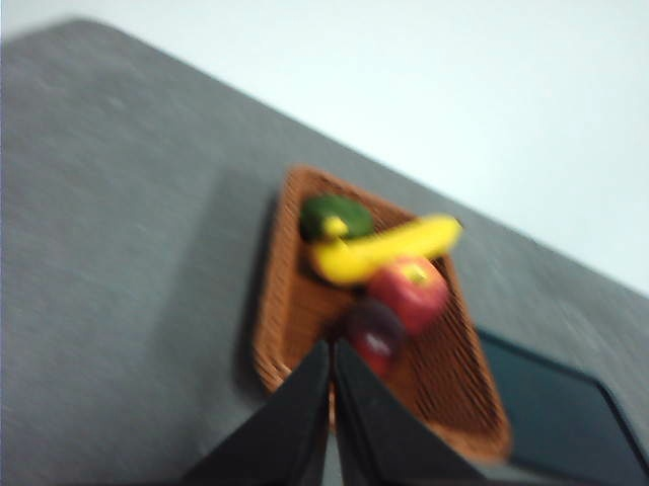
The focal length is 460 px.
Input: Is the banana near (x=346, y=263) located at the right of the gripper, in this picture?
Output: Yes.
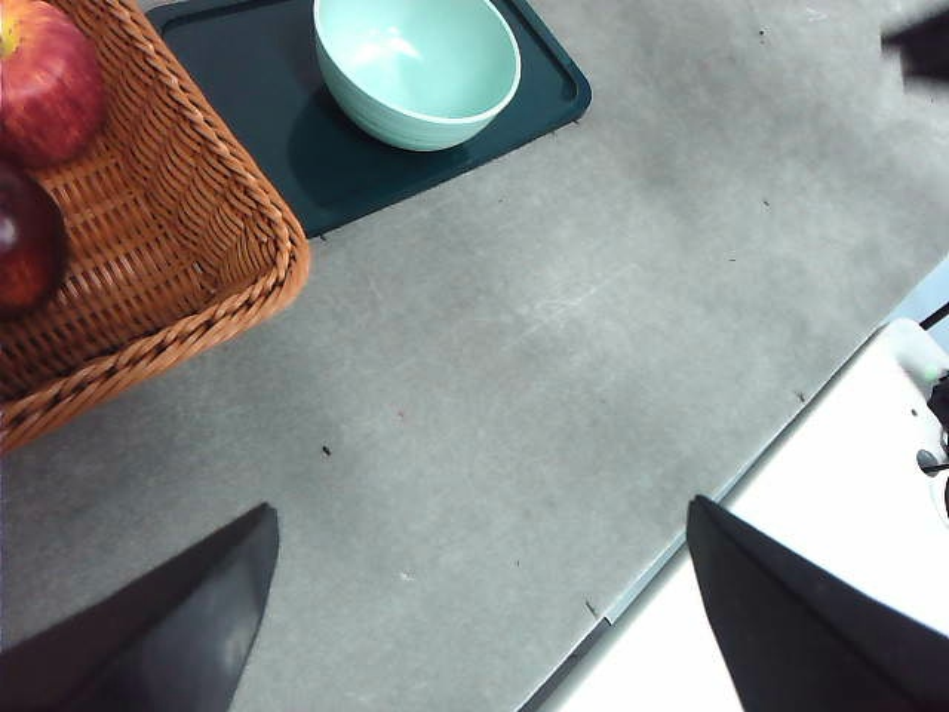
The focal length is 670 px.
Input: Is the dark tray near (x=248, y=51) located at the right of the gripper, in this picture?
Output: No.
